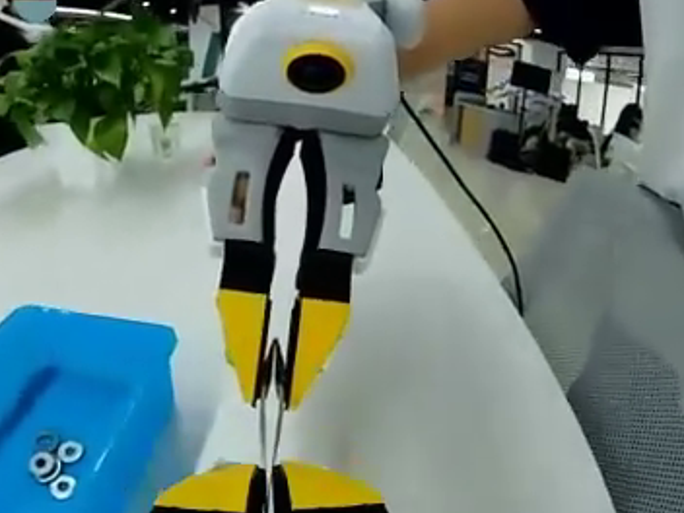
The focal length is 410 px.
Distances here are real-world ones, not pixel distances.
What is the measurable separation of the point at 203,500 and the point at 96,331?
177 mm

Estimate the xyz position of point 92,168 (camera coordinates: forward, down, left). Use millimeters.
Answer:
(587, -157, 413)

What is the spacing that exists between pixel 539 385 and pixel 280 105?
0.873 ft

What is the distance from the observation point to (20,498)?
5.23 inches

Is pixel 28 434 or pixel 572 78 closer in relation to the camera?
pixel 28 434

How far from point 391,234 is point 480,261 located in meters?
0.118

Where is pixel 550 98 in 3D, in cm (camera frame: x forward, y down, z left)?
(496.4, -221.6, -304.1)

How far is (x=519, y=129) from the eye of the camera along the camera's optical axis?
518.1 cm

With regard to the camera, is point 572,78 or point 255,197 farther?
point 572,78

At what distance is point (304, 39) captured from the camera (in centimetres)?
13.3

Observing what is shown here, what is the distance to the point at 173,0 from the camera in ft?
13.765

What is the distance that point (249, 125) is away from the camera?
180mm

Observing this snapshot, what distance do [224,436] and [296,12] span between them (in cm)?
21.4

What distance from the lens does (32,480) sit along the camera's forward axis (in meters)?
0.145

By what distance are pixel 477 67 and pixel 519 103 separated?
0.951 m

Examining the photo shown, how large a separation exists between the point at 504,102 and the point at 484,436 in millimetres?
6133

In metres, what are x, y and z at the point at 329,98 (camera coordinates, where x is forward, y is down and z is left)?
(0.159, -0.064, 0.003)

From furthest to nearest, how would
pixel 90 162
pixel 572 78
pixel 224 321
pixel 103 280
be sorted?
pixel 572 78
pixel 90 162
pixel 103 280
pixel 224 321

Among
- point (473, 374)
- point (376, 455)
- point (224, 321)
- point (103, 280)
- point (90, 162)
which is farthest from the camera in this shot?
point (90, 162)

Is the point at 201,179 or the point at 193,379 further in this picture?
the point at 201,179

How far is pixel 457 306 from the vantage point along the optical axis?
374mm

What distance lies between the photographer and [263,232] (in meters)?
0.171

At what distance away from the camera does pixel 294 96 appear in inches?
6.21
